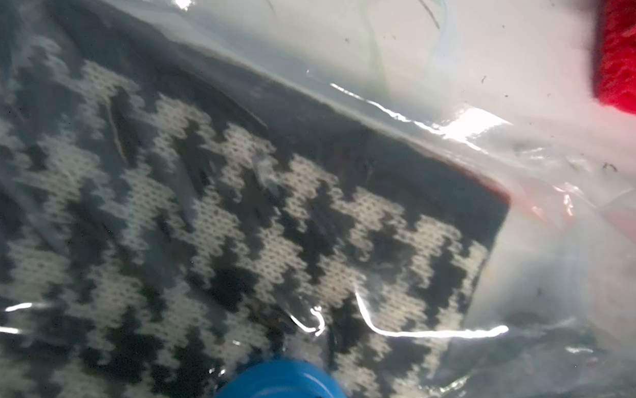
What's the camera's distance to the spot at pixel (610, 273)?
19.0 cm

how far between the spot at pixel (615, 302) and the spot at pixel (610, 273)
1.4 cm

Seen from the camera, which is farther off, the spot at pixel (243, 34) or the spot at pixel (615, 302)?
The spot at pixel (615, 302)

